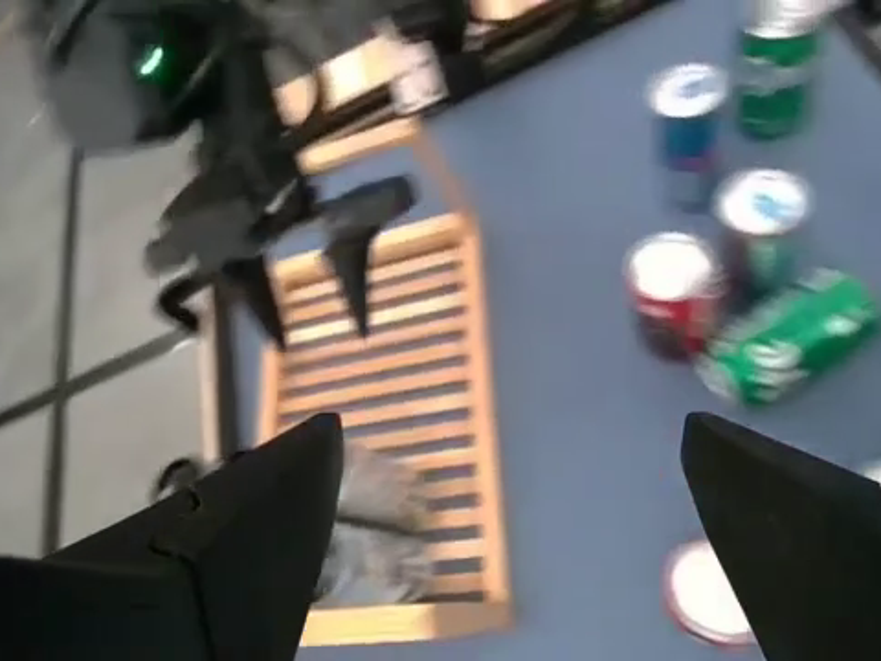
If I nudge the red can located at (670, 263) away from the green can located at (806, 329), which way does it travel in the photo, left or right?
left
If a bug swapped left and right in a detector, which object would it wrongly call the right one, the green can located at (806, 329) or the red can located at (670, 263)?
the red can
